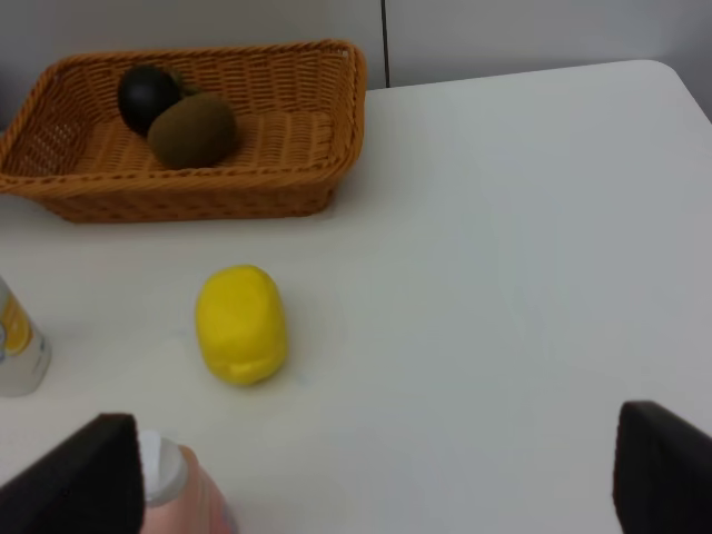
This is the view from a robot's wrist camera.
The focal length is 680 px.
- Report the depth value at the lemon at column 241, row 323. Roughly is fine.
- About 41 cm
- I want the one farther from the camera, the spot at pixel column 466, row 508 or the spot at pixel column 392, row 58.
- The spot at pixel column 392, row 58
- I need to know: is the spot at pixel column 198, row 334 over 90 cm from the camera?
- No
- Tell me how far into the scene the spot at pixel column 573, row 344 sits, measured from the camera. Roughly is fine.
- About 45 cm
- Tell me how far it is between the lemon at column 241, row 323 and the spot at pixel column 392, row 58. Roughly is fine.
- About 37 cm
